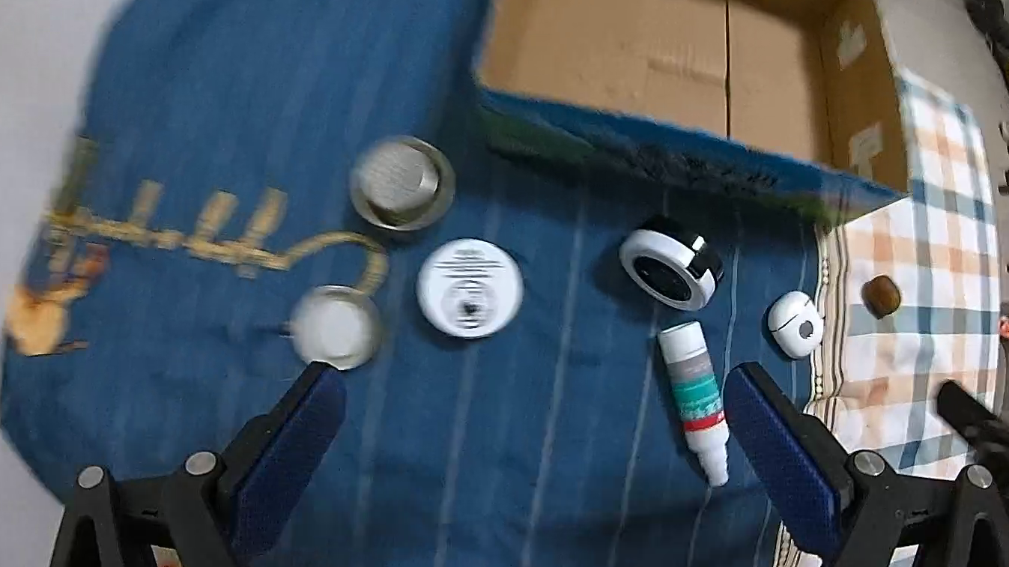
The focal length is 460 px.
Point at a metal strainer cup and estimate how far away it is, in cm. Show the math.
Location: (401, 182)
Endpoints: (360, 158), (444, 212)
Size in pixels = √((444 − 360)² + (212 − 158)²) = 100 px
Physical size ≈ 7.2 cm
Depth = focal length × physical size ÷ size in pixels = 460 × 7.2 ÷ 100 = 33.1 cm
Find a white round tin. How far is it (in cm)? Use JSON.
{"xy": [469, 287], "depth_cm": 30.1}
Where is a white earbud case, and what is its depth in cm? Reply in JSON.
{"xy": [795, 324], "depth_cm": 32.2}
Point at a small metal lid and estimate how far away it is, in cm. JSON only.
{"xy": [334, 326], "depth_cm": 30.6}
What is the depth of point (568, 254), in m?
0.338
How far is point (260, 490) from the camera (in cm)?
6.7
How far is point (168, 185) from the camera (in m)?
0.323
